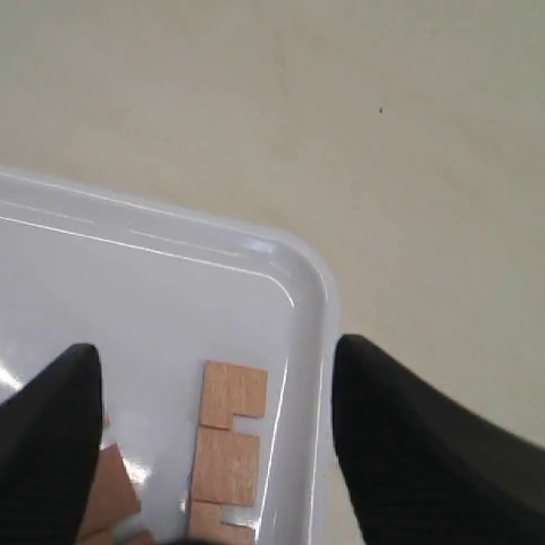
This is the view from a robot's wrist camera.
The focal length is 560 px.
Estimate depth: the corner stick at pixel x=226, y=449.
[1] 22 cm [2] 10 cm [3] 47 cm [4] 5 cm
[1]
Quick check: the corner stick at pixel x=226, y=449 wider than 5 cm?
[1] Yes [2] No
[2]
